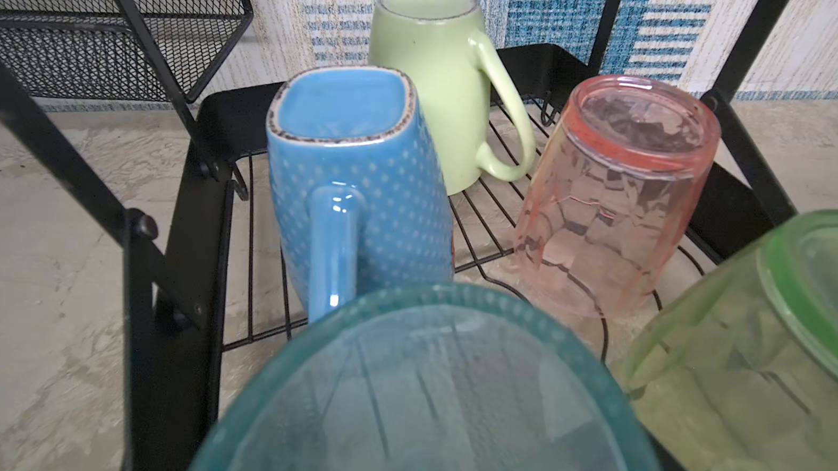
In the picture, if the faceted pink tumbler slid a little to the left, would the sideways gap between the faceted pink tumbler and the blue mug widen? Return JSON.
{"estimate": "no"}
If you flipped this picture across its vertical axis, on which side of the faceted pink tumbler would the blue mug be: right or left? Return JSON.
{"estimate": "right"}
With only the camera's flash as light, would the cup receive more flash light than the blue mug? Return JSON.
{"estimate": "no"}
